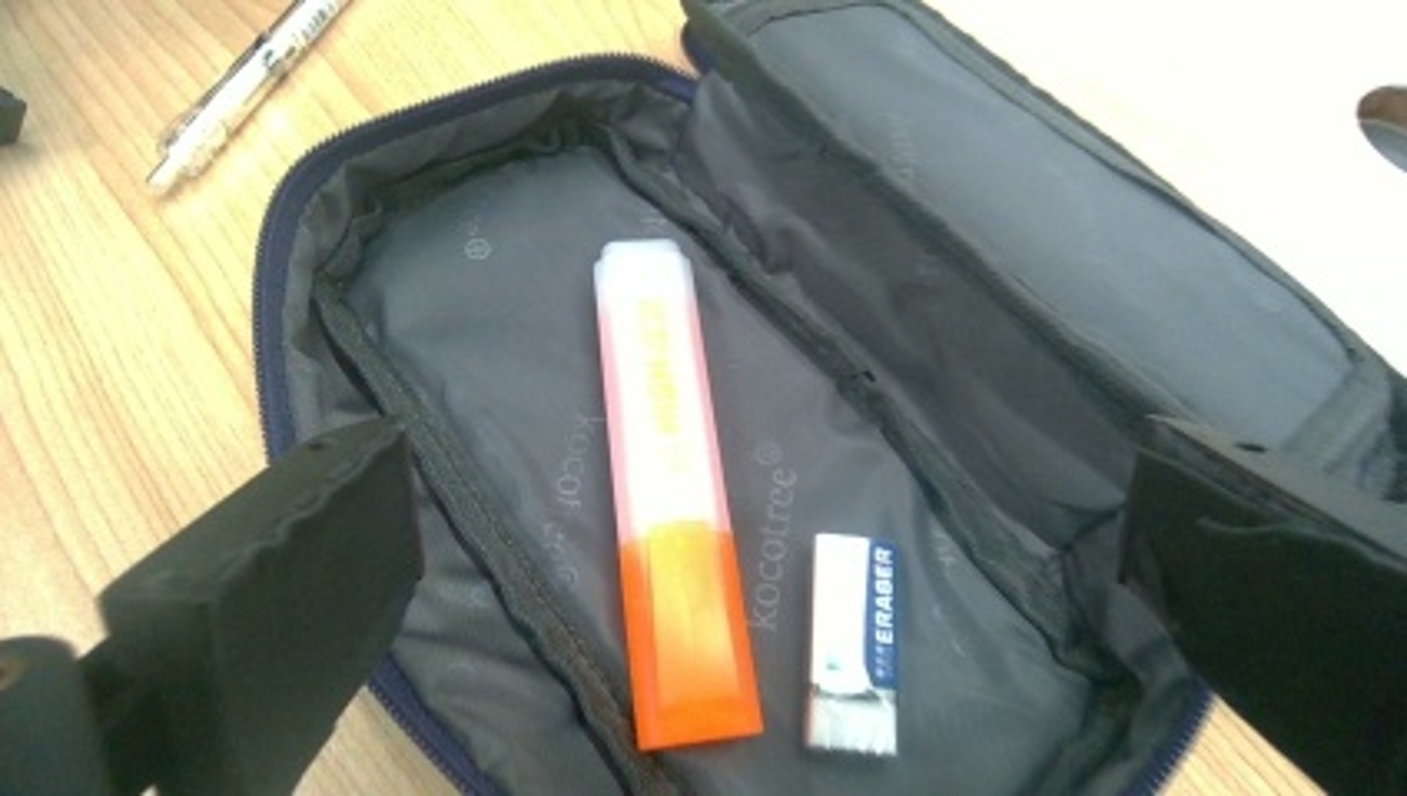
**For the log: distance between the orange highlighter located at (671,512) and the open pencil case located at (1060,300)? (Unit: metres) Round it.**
About 0.10 metres

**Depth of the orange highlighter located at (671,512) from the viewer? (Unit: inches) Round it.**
About 6 inches

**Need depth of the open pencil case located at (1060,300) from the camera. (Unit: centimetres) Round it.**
About 16 centimetres

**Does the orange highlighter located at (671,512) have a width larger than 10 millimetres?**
Yes

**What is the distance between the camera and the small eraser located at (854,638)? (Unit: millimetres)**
About 148 millimetres

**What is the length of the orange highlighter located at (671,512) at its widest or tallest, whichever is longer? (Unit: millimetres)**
About 116 millimetres

